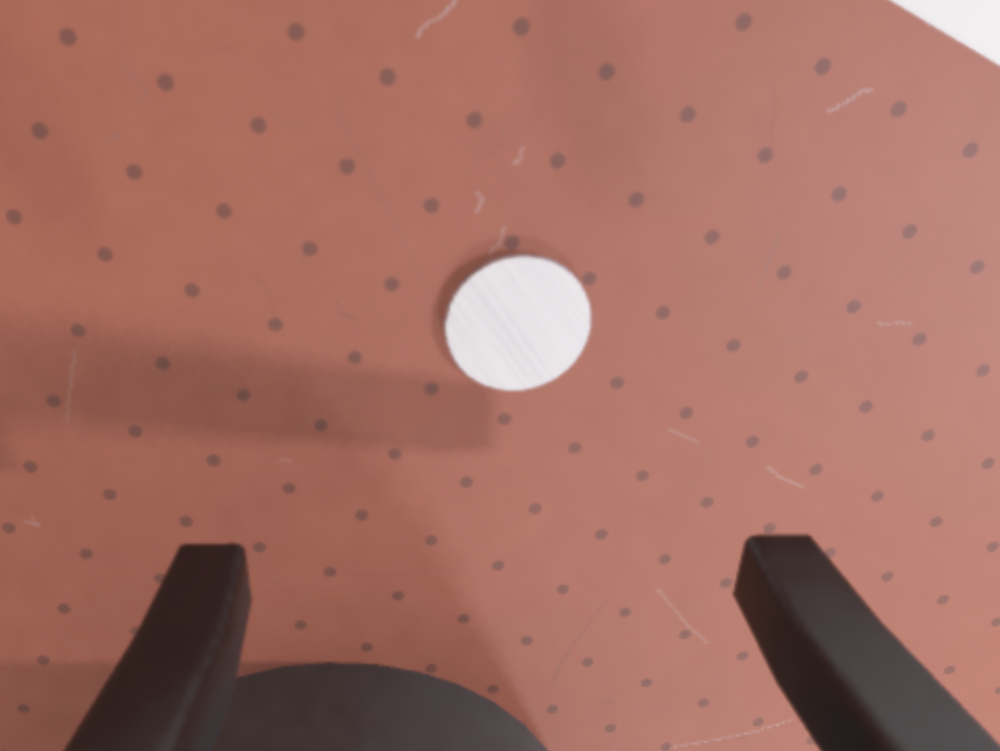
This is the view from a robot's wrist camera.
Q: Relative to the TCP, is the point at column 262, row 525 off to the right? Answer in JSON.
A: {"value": false}
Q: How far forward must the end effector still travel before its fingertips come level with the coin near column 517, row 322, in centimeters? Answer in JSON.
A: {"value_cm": 3}
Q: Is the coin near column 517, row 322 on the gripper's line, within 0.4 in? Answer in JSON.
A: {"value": false}
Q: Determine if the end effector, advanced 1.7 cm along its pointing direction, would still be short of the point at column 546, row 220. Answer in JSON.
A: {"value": true}
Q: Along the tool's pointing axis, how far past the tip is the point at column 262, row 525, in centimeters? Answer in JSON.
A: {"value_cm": 3}
